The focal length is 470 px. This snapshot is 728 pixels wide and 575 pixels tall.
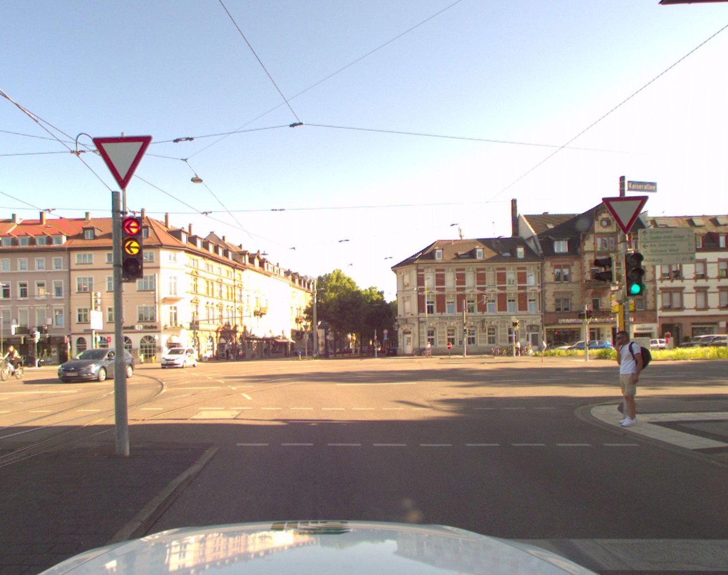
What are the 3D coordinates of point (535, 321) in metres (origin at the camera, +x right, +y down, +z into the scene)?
(20.26, 4.38, 60.27)

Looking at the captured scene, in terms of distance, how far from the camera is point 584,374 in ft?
68.3

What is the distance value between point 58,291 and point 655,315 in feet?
240

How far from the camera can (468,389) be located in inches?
583

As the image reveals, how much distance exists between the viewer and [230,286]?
70996mm

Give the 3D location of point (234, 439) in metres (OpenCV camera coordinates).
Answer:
(-2.05, 2.35, 6.98)

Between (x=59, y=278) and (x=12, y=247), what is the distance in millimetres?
6902

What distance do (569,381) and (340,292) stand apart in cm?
5241

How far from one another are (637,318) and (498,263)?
1789 cm

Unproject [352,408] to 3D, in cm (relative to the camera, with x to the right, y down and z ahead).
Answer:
(-31, 273, 1049)

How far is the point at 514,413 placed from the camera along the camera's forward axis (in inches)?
400

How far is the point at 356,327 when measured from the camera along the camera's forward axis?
8004 cm

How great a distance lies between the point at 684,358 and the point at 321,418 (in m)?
28.9

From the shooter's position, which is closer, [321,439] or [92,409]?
[321,439]

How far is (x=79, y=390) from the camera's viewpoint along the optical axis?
49.0 ft

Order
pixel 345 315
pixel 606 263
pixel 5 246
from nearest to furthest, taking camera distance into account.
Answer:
pixel 606 263 → pixel 5 246 → pixel 345 315

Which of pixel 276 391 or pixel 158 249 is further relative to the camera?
pixel 158 249

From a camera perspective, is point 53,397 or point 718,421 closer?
point 718,421

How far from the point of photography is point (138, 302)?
5503 centimetres

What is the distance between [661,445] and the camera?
7271mm

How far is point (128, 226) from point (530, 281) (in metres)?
59.7

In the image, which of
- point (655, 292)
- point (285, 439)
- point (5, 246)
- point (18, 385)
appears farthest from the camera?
point (655, 292)

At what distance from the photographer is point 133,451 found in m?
5.92
